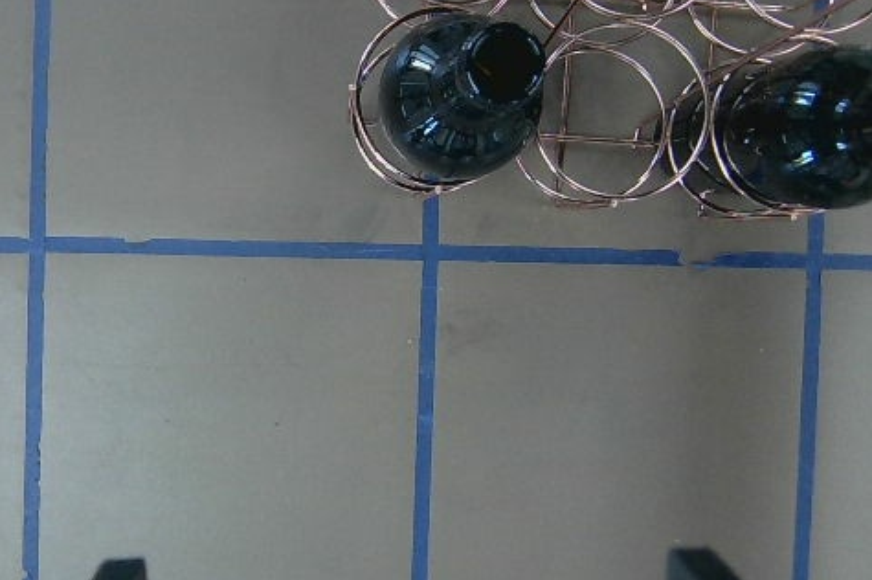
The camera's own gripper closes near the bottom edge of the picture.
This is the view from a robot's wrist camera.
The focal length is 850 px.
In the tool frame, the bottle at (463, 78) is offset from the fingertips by 0.03 metres to the right, 0.11 metres up and 0.12 metres forward.
